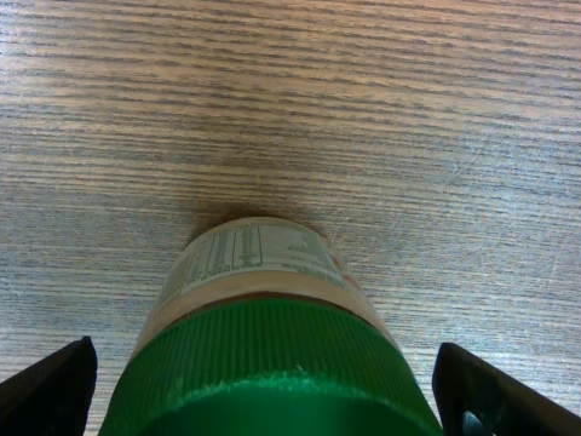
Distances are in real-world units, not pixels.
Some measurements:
Point (367, 52) from point (170, 228), distance?
The Euclidean distance from point (367, 52) to point (170, 228) measures 0.086 meters.
Please tell me the depth of point (274, 338) as seen from the camera.
The z-distance from the camera to point (274, 338) is 0.063 meters.
From the camera, how far is point (458, 110)?
The range from the camera to point (458, 110) is 0.133 meters.
Next, the distance between point (113, 167) and point (504, 201).
The straight-line distance between point (113, 167) and point (504, 201) is 0.135 meters.
